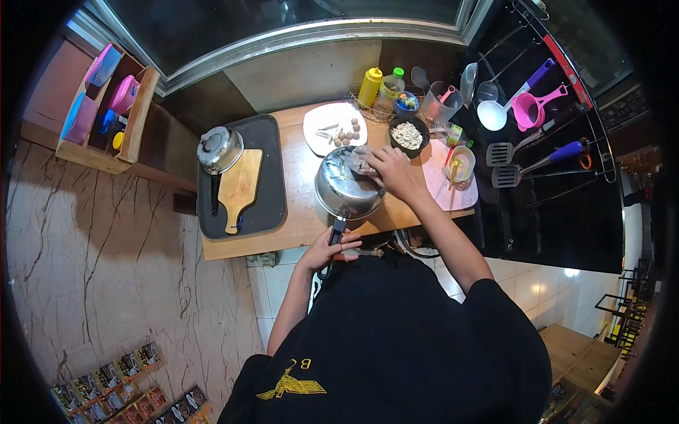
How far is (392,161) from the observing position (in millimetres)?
419

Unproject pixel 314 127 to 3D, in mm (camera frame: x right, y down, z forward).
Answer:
(-78, -344, 734)

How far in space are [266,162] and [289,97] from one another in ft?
0.925

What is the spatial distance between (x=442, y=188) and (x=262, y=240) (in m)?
0.663

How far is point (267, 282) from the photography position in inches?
55.21

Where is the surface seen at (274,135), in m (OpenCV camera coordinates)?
(-0.230, -0.321, 0.735)

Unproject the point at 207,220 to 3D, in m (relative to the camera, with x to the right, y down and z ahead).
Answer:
(-0.477, -0.007, 0.701)

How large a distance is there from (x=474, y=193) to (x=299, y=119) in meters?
0.715

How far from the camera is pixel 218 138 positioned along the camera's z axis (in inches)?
25.54

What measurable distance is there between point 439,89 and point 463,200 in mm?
448

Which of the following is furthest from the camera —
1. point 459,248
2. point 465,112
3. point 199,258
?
point 199,258

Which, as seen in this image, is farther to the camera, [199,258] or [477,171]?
[199,258]

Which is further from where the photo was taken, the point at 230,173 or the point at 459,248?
the point at 230,173

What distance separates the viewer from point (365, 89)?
0.642 meters

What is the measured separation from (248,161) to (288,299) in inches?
20.04

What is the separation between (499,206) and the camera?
0.549 metres

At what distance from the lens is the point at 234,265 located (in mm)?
1282

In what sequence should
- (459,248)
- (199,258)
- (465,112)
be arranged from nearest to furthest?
(459,248)
(465,112)
(199,258)

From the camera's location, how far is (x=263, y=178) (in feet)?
2.368

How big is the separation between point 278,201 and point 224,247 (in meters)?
0.256

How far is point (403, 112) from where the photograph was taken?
0.699 m

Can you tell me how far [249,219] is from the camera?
27.76 inches
